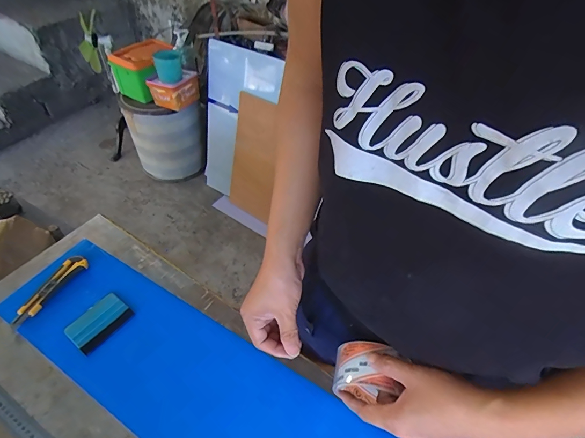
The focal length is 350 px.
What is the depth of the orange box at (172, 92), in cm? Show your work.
Edges: (146, 84), (199, 84)
Actual size: about 25.3 cm
Apparent size = 199 - 146 = 53 px
Distance from the camera = focal length * actual size / apparent size = 350 * 25.3 / 53 = 167.1 cm
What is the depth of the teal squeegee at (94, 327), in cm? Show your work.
Edges: (73, 344), (123, 301)
Actual size: about 11.6 cm
Apparent size = sqrt((123 - 73)^2 + (344 - 301)^2) = 66 px
Distance from the camera = focal length * actual size / apparent size = 350 * 11.6 / 66 = 61.5 cm
